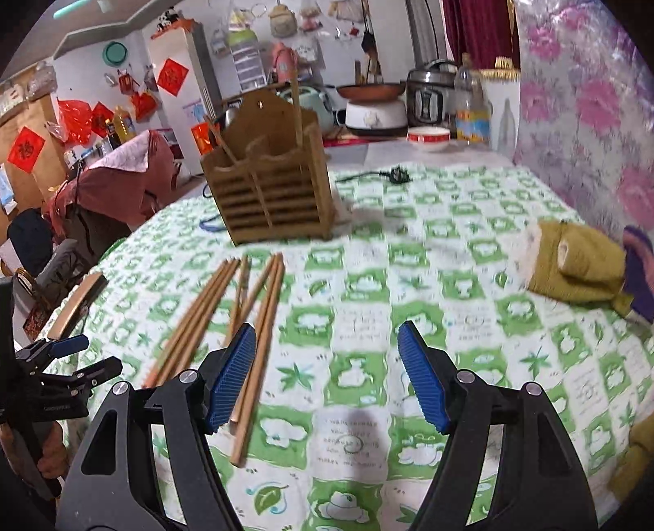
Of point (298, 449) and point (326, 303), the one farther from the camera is point (326, 303).
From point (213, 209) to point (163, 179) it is one hundred seventy-five centimetres.
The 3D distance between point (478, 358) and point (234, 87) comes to two hundred eighty-three centimetres.
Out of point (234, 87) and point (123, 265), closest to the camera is point (123, 265).
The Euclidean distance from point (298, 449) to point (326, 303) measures thirteen centimetres.
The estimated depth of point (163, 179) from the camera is one hundred seventy centimetres.
